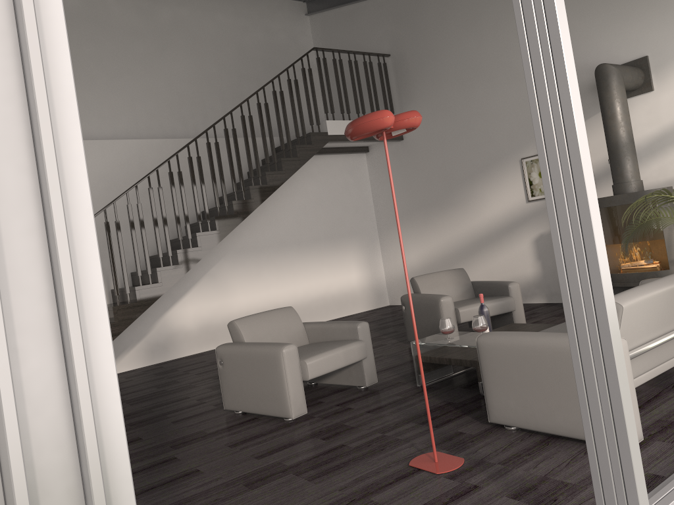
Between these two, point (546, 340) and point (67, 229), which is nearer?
point (67, 229)

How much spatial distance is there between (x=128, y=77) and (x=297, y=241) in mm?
3596

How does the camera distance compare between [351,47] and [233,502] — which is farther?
[351,47]

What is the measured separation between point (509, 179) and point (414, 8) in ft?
10.2

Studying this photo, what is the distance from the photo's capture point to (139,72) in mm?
9018

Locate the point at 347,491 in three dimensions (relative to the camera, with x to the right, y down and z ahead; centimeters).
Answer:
(5, 125, 279)

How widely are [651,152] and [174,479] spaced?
579cm

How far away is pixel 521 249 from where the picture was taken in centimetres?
785

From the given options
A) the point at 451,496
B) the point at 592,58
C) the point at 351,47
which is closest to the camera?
the point at 451,496

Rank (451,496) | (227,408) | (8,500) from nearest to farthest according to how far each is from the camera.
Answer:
(8,500), (451,496), (227,408)

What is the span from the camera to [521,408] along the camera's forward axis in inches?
124

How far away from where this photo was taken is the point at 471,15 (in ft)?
26.5

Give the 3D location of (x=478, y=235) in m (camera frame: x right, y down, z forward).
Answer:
(2.03, 0.07, 8.40)

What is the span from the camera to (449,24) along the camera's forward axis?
8.40 m

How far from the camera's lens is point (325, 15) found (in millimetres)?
10673

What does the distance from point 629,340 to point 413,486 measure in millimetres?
1296

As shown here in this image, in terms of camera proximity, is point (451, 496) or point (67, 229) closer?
point (67, 229)

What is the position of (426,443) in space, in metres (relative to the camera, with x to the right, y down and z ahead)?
(0.50, 1.20, 3.26)

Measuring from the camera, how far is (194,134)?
944 centimetres

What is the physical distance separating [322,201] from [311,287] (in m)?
1.43

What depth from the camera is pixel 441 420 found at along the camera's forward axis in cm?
361

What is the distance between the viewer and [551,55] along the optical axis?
1.90 meters

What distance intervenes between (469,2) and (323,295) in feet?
15.9
